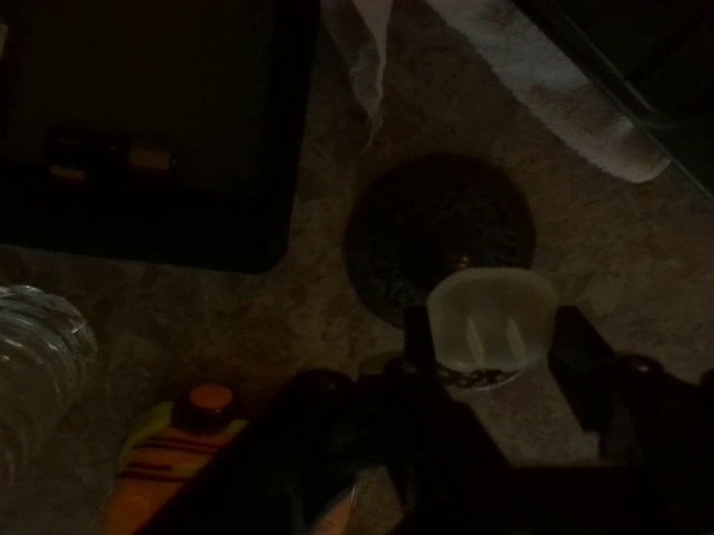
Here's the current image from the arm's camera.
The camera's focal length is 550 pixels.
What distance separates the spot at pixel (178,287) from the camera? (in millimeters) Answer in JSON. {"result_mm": 273}
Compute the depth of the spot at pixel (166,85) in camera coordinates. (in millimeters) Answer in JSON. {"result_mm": 232}
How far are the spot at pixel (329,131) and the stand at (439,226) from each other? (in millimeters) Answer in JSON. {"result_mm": 65}
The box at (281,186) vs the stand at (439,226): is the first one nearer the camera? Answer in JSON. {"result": true}
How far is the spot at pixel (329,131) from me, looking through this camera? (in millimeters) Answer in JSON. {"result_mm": 244}
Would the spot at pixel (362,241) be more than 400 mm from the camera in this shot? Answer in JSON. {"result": false}
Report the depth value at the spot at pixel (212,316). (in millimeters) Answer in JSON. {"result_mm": 279}
